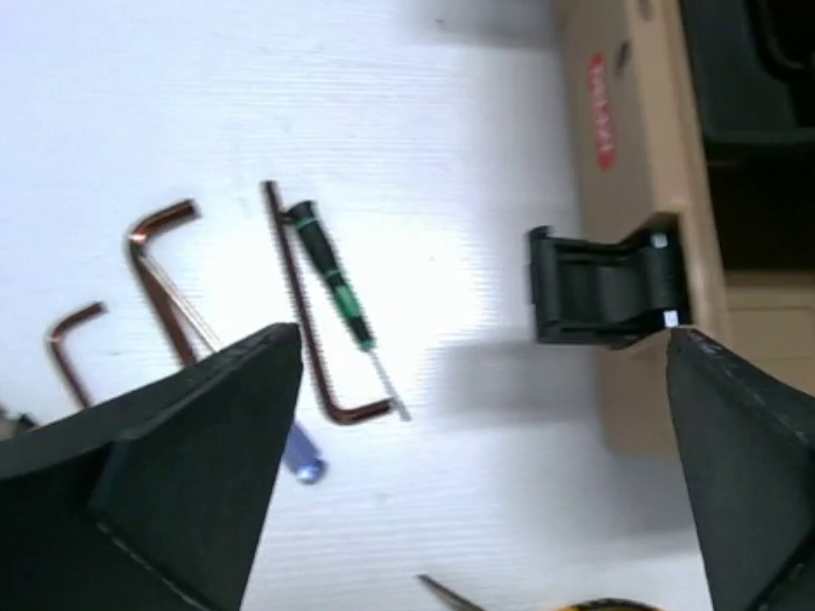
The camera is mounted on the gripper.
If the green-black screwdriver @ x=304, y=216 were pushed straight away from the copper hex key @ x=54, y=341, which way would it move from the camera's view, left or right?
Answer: right
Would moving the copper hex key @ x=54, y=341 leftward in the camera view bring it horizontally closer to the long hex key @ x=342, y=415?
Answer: no
